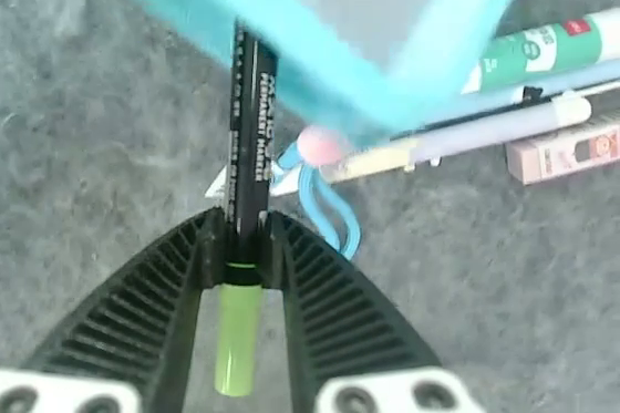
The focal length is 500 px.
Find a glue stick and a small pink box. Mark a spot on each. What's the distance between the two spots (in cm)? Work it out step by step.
Glue stick: at (543, 48), depth ≈ 20.5 cm
Small pink box: at (570, 148), depth ≈ 21.8 cm
Difference in the image plane ≈ 4.5 cm
Depth difference = 21.8 − 20.5 = 1.3 cm
Distance = √(difference in the image plane² + depth difference²) = √(4.5² + 1.3²) = 4.7 cm
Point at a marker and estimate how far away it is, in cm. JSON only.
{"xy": [246, 126], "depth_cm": 13.0}
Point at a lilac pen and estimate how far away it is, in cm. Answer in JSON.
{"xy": [509, 124], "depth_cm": 22.0}
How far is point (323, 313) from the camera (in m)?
0.097
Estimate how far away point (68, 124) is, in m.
0.218
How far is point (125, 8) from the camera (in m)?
0.204
